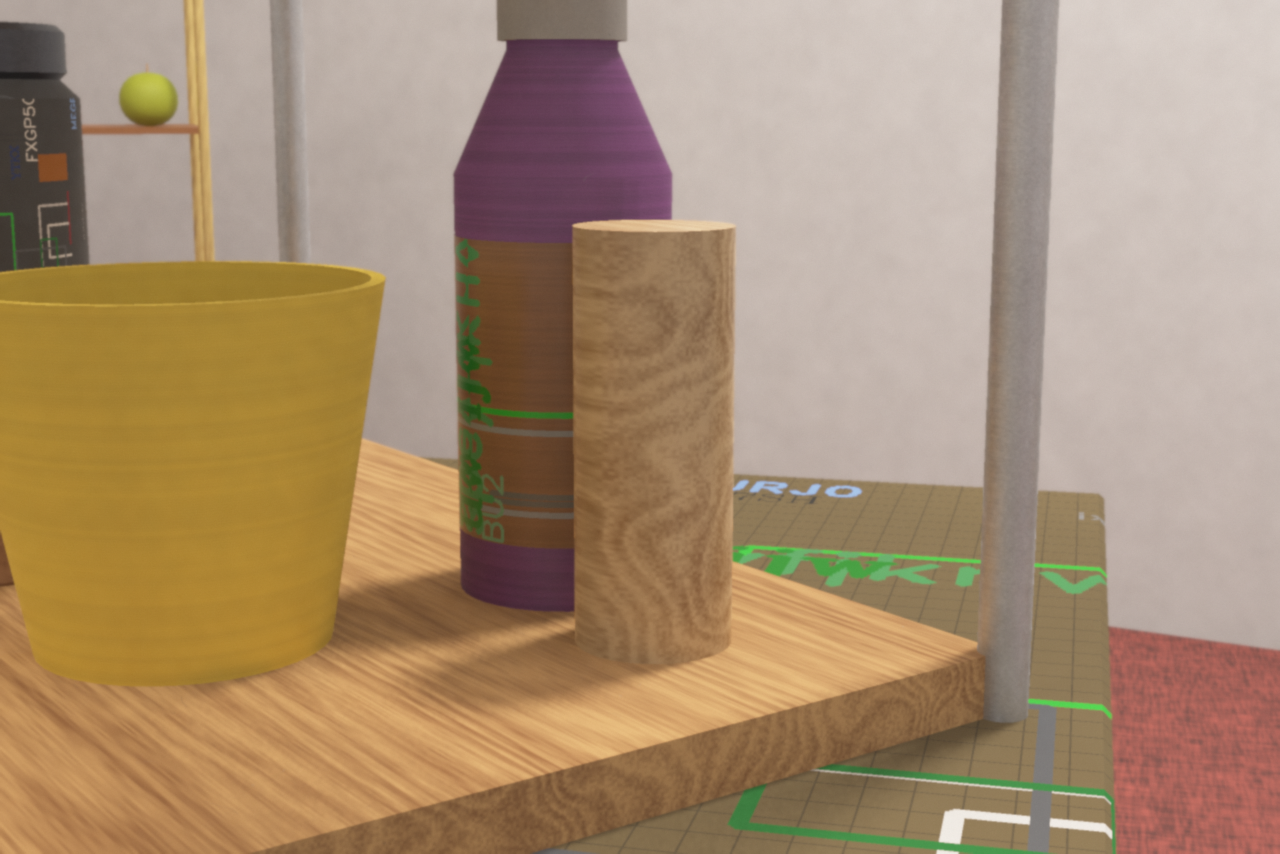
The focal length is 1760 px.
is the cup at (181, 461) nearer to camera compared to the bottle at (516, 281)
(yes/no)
Yes.
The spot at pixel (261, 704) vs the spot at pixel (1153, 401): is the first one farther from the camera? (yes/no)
No.
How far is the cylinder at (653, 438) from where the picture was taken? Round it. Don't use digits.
Thirty-six centimetres.
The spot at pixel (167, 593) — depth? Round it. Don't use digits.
Thirty-five centimetres.
